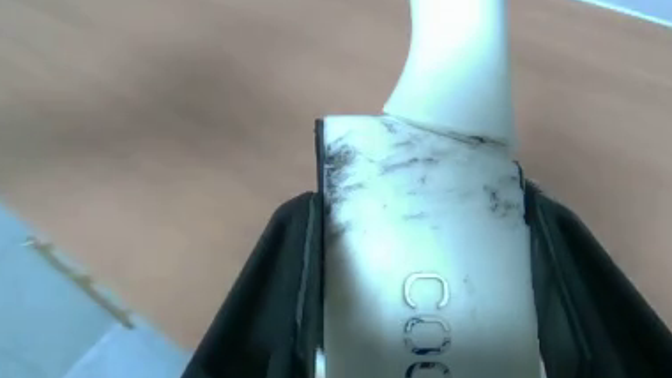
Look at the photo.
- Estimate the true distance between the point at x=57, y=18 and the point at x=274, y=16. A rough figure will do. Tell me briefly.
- The distance of the point at x=57, y=18 from the point at x=274, y=16 is about 36 centimetres.
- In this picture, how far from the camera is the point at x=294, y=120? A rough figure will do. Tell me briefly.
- Seen from the camera, the point at x=294, y=120 lies at a depth of 69 centimetres.
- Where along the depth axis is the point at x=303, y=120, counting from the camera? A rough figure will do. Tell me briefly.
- Along the camera's viewing axis, the point at x=303, y=120 is 68 centimetres out.
